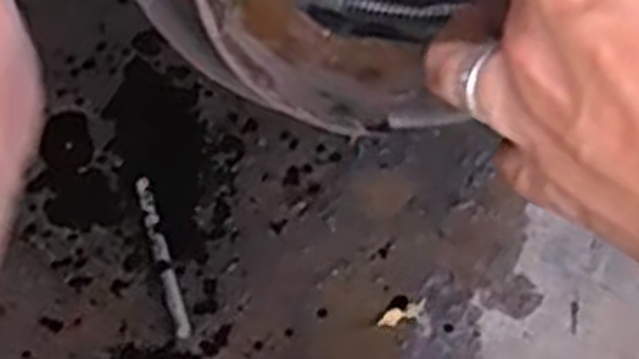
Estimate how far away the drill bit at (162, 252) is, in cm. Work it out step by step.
Opposite edges: (138, 178), (187, 343)
Physical span ≈ 13.2 cm
Span in the image = sqrt((187 - 138)^2 + (343 - 178)^2) = 172 px
Focal length ≈ 1100 px
Depth = focal length * physical span / span in the image = 1100 * 13.2 / 172 = 84.4 cm
